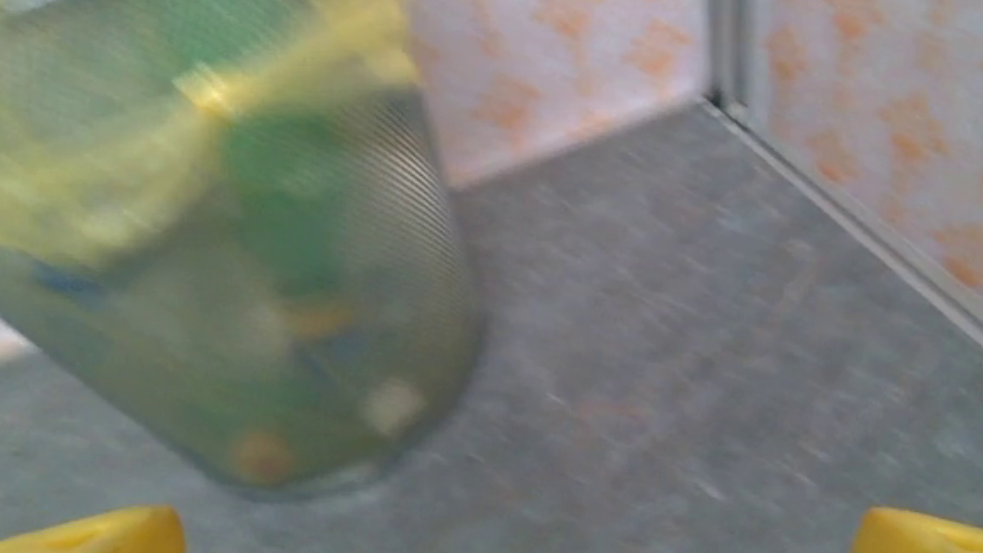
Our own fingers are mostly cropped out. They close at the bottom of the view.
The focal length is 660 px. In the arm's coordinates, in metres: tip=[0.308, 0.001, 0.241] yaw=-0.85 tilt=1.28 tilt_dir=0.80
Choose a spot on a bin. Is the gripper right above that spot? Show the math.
Bin: pixel (222, 229)
Where the gripper would land: below the image
Offset right in the image ≈ -0.112 m
Offset up in the image ≈ 0.136 m
Image right, in the arm's axes = (cos(yaw), sin(yaw)) = (cos(-0.85), sin(-0.85)) = (0.660, -0.751)
Image up, in the arm's axes = (-sin(yaw), cos(yaw)) = (0.751, 0.660)
Move = offset right · image right + offset up · image up = -0.112 · (0.660, -0.751) + 0.136 · (0.751, 0.660) = (0.028, 0.174) m
New position = tip + move = (0.308, 0.001) + (0.028, 0.174) = (0.336, 0.175) m
Distance to move = √(0.028² + 0.174²) = 0.176 m
Lined up (within 0.02 m)? 0.176 ≥ 0.02, so no
